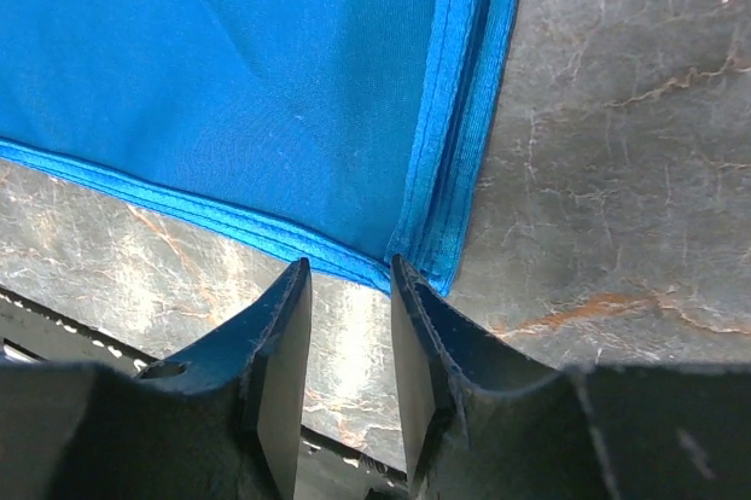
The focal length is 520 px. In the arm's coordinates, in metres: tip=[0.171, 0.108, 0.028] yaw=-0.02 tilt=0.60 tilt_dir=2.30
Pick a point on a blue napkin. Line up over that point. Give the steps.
Blue napkin: pixel (232, 70)
Spot straight below the gripper: (377, 239)
Gap right in the picture ≈ -0.051 m
Gap up in the picture ≈ 0.049 m
Picture right, in the arm's axes = (cos(yaw), sin(yaw)) = (cos(-0.02), sin(-0.02)) = (1.000, -0.020)
Picture up, in the arm's axes = (-sin(yaw), cos(yaw)) = (0.020, 1.000)
Move = gap right × picture right + gap up × picture up = -0.051 × (1.000, -0.020) + 0.049 × (0.020, 1.000) = (-0.050, 0.050) m
Target = tip + move = (0.171, 0.108) + (-0.050, 0.050) = (0.121, 0.158) m
Distance to move = √((-0.050)² + 0.050²) = 0.071 m
Lined up to begin with (within 0.02 m)? 0.071 ≥ 0.02, so no
